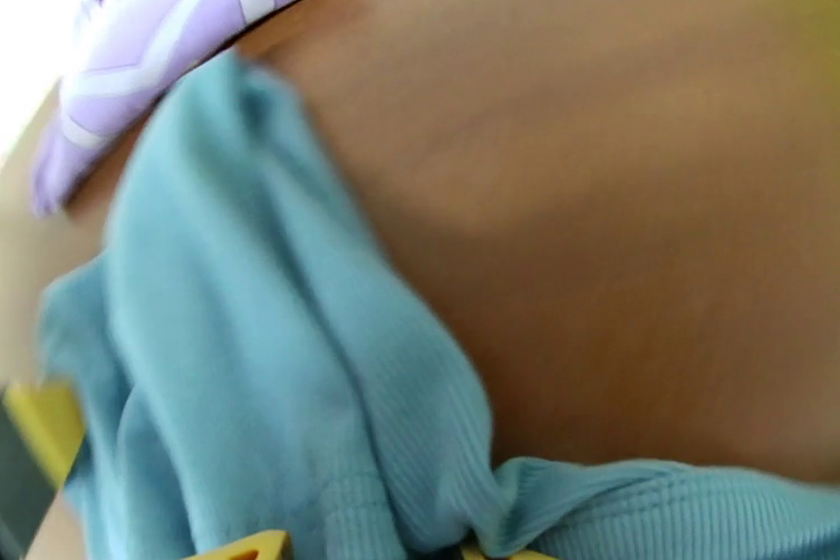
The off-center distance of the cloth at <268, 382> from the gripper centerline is 28 mm left.
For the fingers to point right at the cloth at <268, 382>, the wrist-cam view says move up.
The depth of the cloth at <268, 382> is 100 mm.
